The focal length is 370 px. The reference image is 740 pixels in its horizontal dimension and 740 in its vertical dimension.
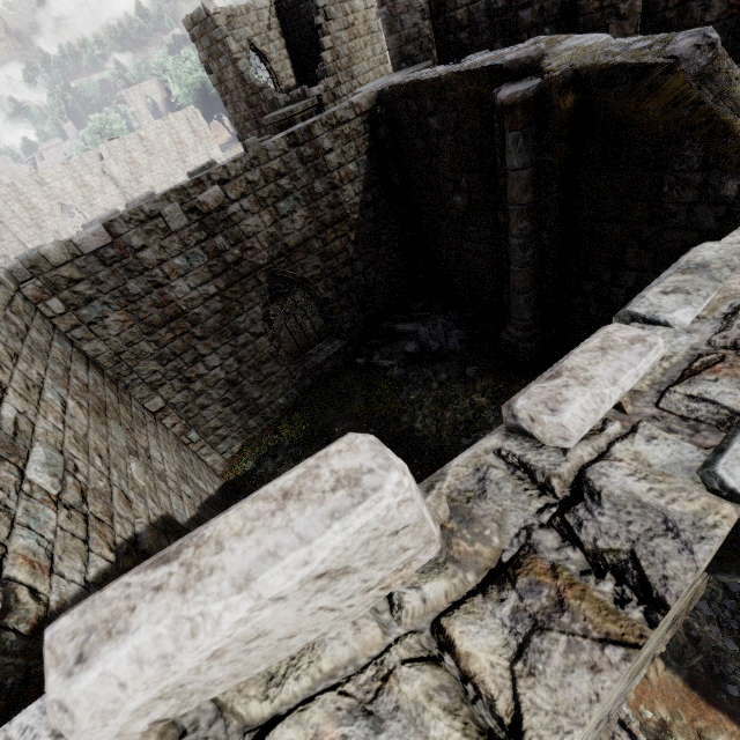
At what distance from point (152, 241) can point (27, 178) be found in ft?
130

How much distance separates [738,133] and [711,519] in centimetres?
656

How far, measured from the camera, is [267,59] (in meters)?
19.2

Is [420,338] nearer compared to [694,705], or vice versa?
[694,705]

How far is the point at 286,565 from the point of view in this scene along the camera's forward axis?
76 centimetres

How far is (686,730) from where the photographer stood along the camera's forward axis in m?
4.86

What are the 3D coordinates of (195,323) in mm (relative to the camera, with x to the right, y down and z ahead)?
(-4347, -1170, 9242)

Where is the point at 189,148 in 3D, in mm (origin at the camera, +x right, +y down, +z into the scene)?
(-18707, -22890, 38250)

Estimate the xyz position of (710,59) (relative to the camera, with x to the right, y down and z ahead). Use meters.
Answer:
(4.45, -4.05, 4.83)

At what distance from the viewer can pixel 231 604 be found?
2.38ft

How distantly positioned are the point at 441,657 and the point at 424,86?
32.8 feet

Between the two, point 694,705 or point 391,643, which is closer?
point 391,643

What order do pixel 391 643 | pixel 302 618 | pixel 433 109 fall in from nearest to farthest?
1. pixel 302 618
2. pixel 391 643
3. pixel 433 109

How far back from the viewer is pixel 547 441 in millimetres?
1273

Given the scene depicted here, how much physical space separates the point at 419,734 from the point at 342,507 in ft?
1.57

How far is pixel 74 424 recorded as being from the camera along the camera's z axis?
5.30 metres

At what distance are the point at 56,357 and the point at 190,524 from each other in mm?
3750

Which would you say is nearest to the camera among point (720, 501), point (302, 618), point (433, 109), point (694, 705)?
point (302, 618)

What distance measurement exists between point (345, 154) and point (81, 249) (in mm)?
6372

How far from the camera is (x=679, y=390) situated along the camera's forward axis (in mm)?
1274

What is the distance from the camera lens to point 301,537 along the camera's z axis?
30.5 inches

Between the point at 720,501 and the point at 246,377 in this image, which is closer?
the point at 720,501

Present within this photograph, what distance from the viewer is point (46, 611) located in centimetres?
287
